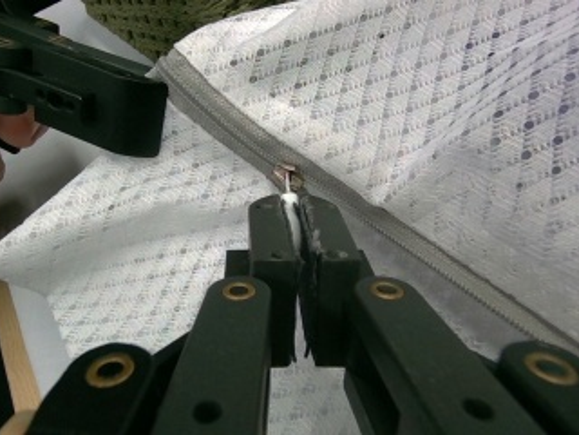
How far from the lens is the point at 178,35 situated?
0.19 metres

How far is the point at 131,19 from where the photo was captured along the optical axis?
0.781 ft

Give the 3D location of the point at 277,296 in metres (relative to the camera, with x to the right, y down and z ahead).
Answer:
(-0.002, 0.015, 0.077)

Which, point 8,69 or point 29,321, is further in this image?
point 29,321

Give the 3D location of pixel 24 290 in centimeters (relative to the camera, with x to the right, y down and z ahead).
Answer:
(-12.3, 3.4, 17.5)

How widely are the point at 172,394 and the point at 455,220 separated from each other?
0.405 feet

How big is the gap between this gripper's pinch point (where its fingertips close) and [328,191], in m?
0.04

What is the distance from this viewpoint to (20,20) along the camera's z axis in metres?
0.13

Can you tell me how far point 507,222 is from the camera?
0.454 feet

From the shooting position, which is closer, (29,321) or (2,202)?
(29,321)

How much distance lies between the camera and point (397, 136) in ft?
0.50

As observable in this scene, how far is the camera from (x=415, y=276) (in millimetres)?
138

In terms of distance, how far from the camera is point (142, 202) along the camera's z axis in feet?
0.48

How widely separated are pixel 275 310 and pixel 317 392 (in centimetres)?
5.8

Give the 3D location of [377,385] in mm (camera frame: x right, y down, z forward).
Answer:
(15, 28, 67)

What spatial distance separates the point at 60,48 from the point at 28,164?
16.7cm

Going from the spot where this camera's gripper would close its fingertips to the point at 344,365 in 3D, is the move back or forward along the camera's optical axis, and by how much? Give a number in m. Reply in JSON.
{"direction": "back", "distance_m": 0.033}

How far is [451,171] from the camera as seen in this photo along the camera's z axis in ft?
0.49

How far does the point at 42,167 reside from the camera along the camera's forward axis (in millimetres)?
234

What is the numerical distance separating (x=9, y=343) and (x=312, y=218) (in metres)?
0.16

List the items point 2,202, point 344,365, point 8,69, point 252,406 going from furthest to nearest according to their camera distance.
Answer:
point 2,202 > point 8,69 > point 344,365 > point 252,406

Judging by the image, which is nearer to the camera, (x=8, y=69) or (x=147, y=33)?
(x=8, y=69)

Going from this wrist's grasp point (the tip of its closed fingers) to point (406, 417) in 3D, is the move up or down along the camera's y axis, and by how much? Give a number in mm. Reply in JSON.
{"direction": "down", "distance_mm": 20}

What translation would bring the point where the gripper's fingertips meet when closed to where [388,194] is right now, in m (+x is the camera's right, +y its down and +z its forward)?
(0.035, -0.015, 0.037)

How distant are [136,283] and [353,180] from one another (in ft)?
0.31

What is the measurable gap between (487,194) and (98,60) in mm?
134

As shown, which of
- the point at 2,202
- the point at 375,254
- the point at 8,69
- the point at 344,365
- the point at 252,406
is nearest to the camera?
the point at 252,406
